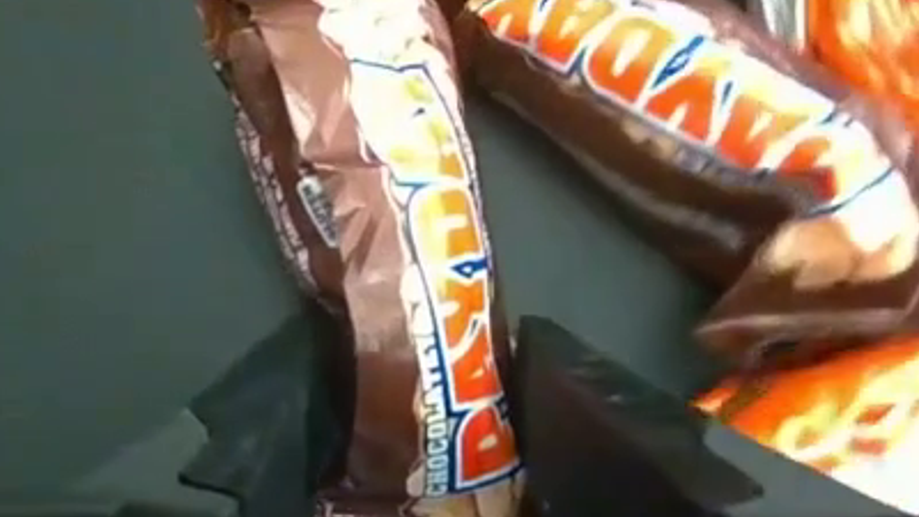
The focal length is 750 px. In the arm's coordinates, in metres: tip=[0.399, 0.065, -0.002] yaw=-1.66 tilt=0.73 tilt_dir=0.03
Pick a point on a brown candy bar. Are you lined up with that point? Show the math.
Brown candy bar: at (389, 194)
Going straight down, the gripper lands at: (431, 346)
Gap right in the picture ≈ -0.004 m
Gap up in the picture ≈ 0.015 m
Picture right, in the arm's axes = (cos(yaw), sin(yaw)) = (cos(-1.66), sin(-1.66)) = (-0.089, -0.996)
Picture up, in the arm's axes = (-sin(yaw), cos(yaw)) = (0.996, -0.089)
Move = gap right × picture right + gap up × picture up = -0.004 × (-0.089, -0.996) + 0.015 × (0.996, -0.089) = (0.015, 0.003) m
Goal = tip + move = (0.399, 0.065) + (0.015, 0.003) = (0.414, 0.068) m
Distance to move = √(0.015² + 0.003²) = 0.015 m
Lined up (within 0.02 m)? 0.015 < 0.02, so yes
